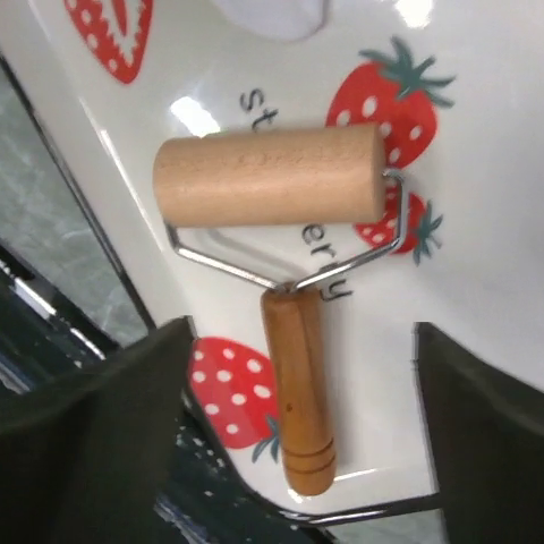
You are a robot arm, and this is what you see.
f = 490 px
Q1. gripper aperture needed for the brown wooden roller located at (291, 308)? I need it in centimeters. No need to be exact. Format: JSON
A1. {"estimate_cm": 2}

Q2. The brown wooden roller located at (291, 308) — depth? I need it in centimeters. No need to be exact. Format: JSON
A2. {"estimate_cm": 23}

